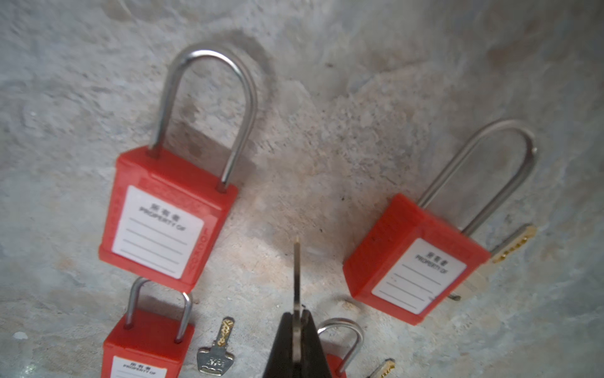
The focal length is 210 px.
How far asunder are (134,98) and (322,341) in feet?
0.505

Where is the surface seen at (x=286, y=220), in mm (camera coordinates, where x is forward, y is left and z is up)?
(101, 3, -7)

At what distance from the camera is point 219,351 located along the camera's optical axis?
5.44 inches

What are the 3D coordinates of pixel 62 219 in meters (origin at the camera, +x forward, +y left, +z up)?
(0.100, 0.108, -0.006)

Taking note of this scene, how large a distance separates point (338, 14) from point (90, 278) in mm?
163

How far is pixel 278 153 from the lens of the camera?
89 mm

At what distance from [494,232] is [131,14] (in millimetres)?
173

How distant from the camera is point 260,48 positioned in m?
0.074

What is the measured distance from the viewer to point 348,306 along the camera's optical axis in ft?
0.406

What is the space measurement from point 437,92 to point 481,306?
120 mm

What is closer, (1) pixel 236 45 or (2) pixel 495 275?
(1) pixel 236 45

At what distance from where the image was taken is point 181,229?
0.079m

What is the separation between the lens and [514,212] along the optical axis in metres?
0.100

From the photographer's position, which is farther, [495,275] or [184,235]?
[495,275]

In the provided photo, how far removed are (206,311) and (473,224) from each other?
0.143 m

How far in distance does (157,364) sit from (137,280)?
0.150ft

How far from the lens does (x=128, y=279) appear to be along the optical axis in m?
0.115

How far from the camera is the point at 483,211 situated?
91 millimetres

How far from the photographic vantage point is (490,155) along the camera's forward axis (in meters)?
0.089

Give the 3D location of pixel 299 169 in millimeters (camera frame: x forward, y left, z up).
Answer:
(91, -4, 14)
